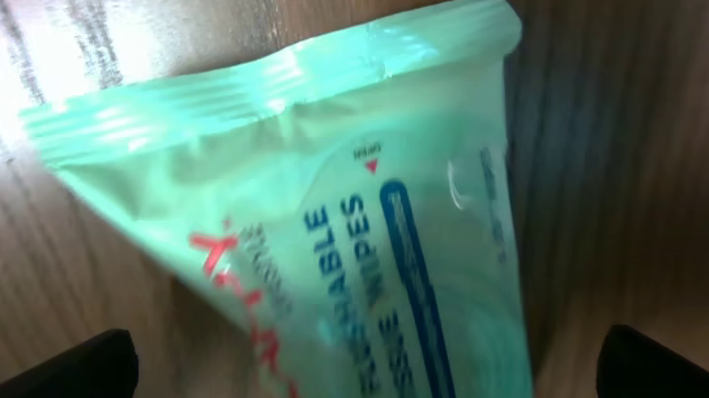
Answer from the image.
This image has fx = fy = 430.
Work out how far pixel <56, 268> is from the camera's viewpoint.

10.4 cm.

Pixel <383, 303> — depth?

7.0 cm.

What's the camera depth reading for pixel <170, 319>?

11.3 cm.

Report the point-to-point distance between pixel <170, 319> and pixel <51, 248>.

3.5 cm.

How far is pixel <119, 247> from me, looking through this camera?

10.4 cm.

